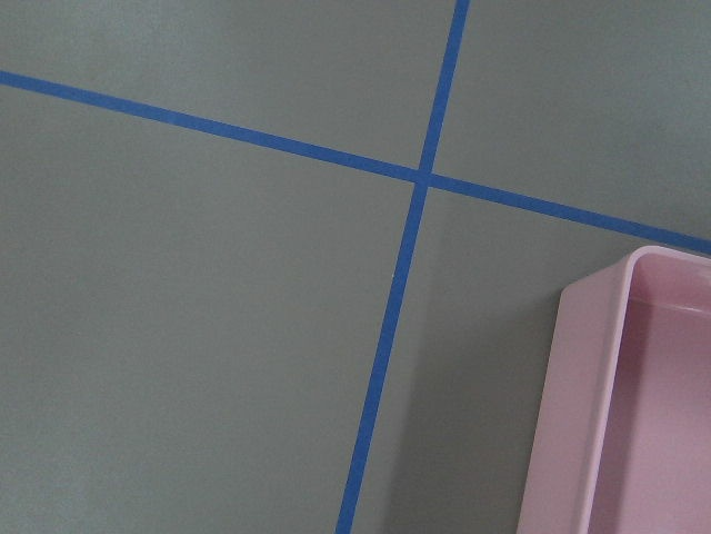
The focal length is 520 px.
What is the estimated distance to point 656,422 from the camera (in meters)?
0.359

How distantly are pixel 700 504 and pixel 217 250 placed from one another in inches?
14.93

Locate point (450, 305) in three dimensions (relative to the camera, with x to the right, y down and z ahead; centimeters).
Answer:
(6.7, 2.5, 36.8)

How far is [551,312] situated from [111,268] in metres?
0.313

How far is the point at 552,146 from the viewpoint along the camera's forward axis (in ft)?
1.260

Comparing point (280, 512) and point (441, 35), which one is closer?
point (280, 512)

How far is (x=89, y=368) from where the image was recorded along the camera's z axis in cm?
35.5

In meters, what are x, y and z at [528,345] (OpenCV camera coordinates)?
(0.122, 0.053, 0.366)

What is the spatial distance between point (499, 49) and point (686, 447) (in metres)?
0.317

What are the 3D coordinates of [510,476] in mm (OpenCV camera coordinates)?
(106, 142, 355)

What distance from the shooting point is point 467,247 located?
0.373 meters

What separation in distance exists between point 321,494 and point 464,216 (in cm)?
21.8

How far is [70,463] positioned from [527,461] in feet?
1.018

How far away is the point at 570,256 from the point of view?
37.5 cm

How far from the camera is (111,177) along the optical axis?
14.61 inches

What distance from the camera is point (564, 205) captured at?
0.379 metres

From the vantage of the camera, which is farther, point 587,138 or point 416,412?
point 587,138

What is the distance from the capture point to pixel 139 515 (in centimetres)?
34.4

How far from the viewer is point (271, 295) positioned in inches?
14.36

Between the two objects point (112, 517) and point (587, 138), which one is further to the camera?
point (587, 138)

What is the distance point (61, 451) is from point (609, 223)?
0.416m
